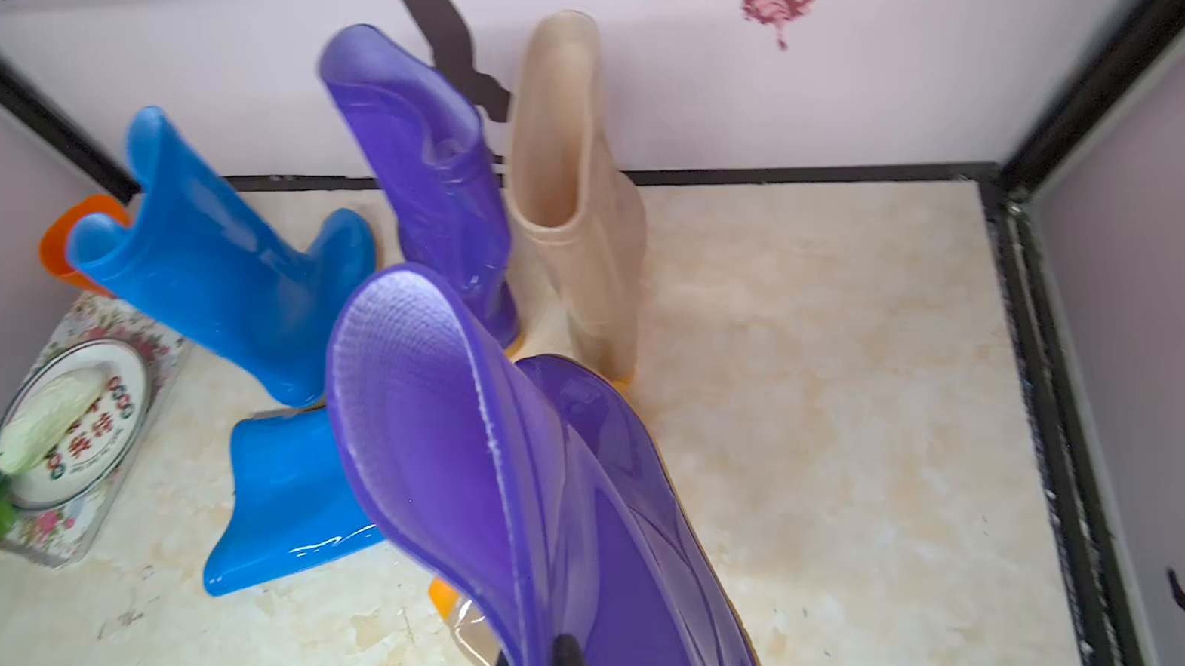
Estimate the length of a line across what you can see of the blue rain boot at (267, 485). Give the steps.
Physical span ~ 16.9 cm
Edge pixels: (246, 420), (297, 572)
Apparent span = sqrt((297 - 246)**2 + (572 - 420)**2) = 160 px
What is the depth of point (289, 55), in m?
0.581
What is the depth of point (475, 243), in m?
0.390
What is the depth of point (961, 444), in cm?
43.8
